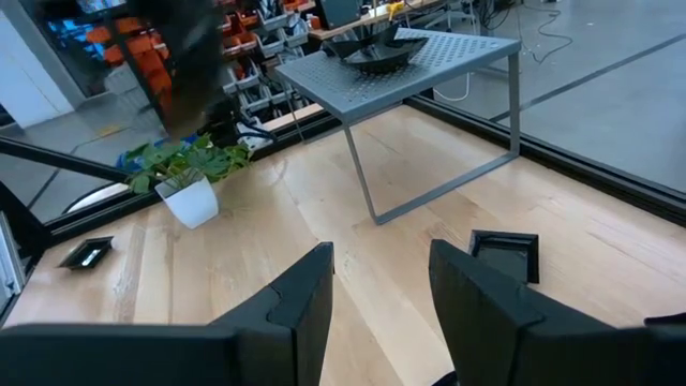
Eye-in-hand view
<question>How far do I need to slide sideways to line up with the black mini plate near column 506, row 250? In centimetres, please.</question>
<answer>14.9 cm to the right</answer>
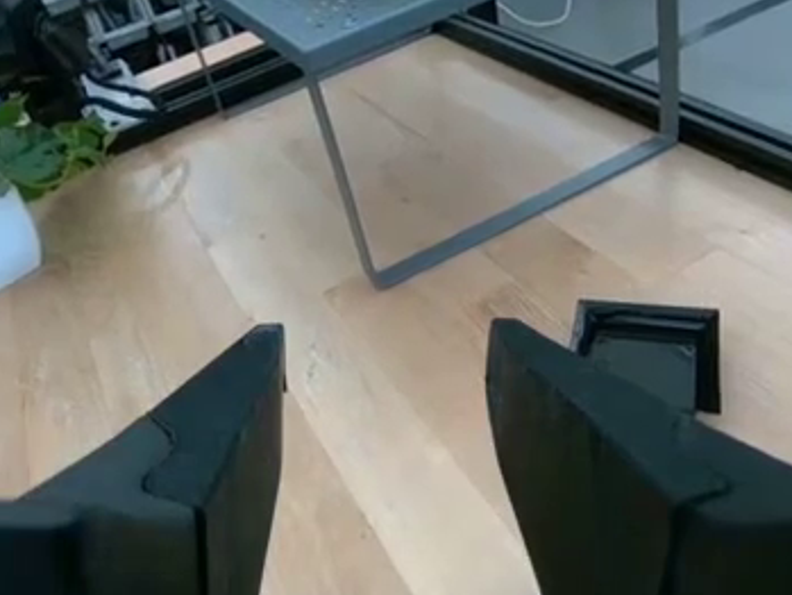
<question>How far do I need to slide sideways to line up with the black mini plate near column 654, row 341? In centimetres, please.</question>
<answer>15.2 cm to the right</answer>
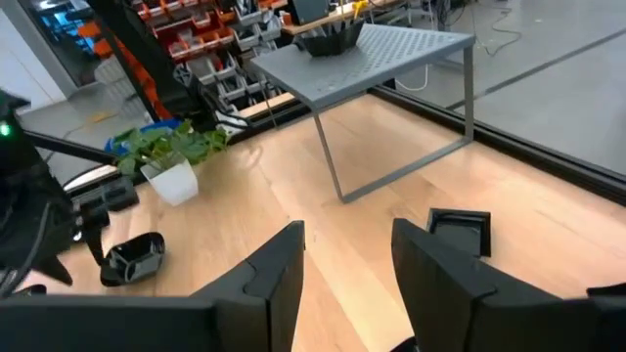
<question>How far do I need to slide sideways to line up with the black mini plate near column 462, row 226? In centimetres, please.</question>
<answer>14.9 cm to the right</answer>
